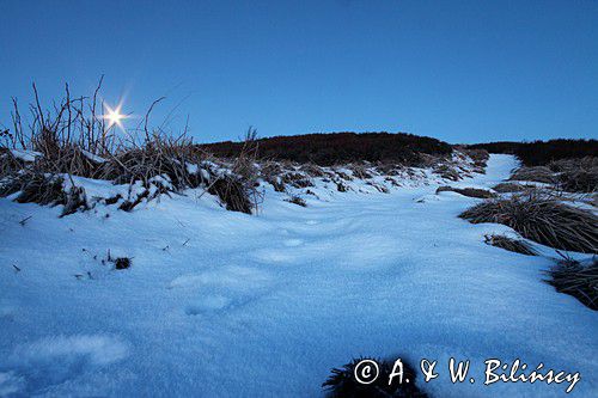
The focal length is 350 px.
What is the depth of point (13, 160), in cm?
276.6
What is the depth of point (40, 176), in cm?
256.6
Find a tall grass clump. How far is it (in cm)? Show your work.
Pixel: (510, 244)
Edges: (484, 237), (535, 251)
Size in pixels = √((535 - 484)² + (251 - 237)²) = 53 px
True size ≈ 38.0 cm
Distance = focal length · true size / size in pixels = 350 · 38.0 / 53 = 250.9 cm
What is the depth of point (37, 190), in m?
2.538
